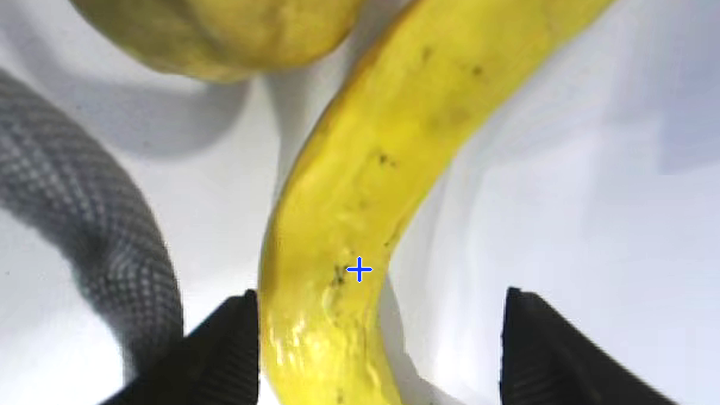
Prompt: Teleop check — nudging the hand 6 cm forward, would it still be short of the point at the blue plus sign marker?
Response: No.

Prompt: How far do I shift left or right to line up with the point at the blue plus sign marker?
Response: With respect to the gripper tips, the lateral displacement of the point at the blue plus sign marker is 0.4 cm left.

